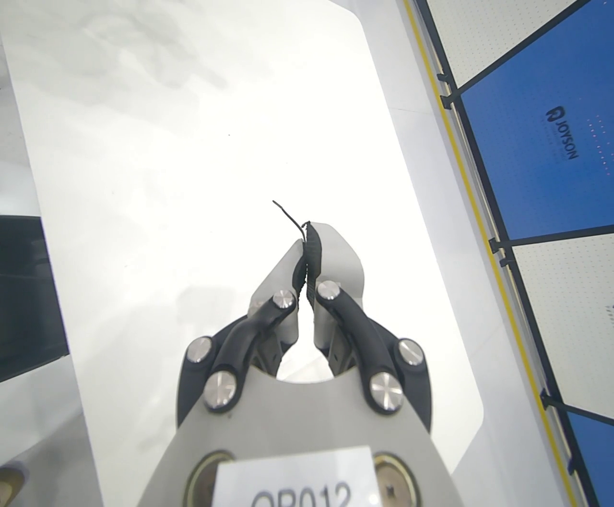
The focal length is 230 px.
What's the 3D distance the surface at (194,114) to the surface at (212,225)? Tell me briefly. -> Estimated: 151 millimeters.
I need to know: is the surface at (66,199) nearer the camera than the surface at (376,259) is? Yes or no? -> Yes.
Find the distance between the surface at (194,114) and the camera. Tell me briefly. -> About 281 millimeters from the camera.
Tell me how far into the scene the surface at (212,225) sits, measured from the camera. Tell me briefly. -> 267 millimeters, roughly.
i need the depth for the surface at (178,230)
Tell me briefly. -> 247 millimeters or so.
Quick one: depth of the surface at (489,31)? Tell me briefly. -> Roughly 1671 millimeters.
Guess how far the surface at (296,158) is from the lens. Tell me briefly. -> It's about 349 millimeters away.
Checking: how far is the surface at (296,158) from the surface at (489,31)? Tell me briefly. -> The distance is about 2452 millimeters.
